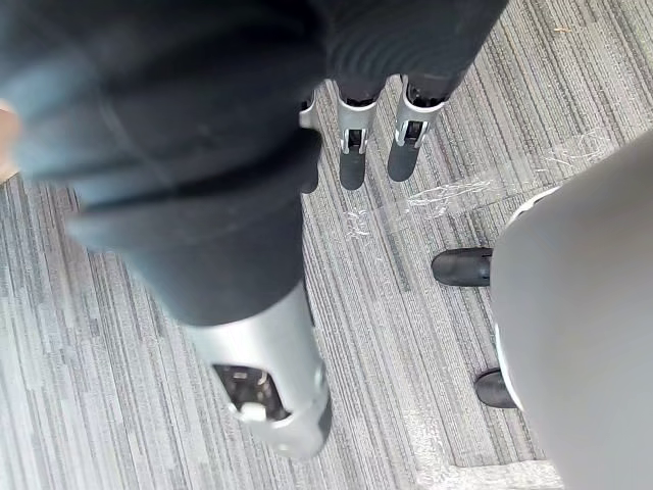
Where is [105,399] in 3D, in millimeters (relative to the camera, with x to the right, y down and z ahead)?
(-616, 417, 898)

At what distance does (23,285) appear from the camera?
3.502 ft

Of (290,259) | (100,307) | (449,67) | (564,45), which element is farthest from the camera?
(100,307)

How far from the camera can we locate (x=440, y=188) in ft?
1.86

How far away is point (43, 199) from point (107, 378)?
2.072ft

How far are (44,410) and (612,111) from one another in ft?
5.47

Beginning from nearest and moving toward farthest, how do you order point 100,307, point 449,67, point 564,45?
point 449,67, point 564,45, point 100,307

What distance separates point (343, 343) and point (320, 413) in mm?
588

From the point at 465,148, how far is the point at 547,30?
226 millimetres

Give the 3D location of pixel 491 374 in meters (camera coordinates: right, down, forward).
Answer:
(0.304, 0.205, 0.539)

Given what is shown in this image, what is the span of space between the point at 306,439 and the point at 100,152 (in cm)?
7.0

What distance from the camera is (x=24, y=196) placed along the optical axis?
41.73 inches

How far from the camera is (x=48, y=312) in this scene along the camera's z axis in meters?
1.01

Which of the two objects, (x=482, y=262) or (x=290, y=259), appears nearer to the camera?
(x=290, y=259)

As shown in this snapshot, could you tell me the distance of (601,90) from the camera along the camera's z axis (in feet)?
1.58

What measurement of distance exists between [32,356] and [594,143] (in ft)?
5.32

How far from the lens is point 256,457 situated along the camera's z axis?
708mm

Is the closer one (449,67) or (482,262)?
(449,67)

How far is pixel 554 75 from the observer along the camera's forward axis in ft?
1.66

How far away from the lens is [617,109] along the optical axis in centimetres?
47.5

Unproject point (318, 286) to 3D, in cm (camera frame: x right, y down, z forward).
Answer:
(0.3, 6.3, 65.7)

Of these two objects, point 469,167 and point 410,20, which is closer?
point 410,20

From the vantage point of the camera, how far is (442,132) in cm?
56.6
